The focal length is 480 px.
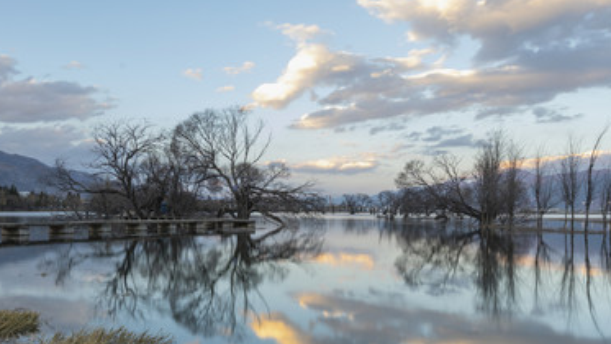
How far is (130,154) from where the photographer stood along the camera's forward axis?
4063 centimetres

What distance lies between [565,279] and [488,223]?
128 feet

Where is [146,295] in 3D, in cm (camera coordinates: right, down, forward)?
(-389, 303, 1137)

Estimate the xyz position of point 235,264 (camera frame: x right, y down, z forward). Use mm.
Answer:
(-2699, 3542, 17930)

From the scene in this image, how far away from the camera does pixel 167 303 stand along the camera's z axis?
1053cm

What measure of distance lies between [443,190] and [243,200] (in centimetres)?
3265

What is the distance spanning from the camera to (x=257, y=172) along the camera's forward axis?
47703 mm

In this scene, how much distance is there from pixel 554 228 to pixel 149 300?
166 ft

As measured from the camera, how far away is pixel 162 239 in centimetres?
2942

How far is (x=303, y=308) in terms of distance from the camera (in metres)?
10.3

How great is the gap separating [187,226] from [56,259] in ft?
69.2

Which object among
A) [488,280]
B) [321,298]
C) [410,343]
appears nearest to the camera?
[410,343]

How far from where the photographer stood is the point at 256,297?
11.5m

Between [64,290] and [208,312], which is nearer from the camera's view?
[208,312]

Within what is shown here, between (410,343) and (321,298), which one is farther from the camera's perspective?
(321,298)

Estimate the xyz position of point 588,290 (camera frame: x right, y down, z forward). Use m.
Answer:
(7.52, 3.21, 13.17)

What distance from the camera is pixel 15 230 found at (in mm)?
29422

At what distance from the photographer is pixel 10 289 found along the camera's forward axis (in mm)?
11873

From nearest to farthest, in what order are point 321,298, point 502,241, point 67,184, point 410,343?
point 410,343 → point 321,298 → point 502,241 → point 67,184

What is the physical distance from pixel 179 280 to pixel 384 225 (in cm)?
4680

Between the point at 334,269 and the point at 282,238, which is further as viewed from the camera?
the point at 282,238

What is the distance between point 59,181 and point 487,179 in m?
42.1

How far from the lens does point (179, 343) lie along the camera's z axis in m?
7.45
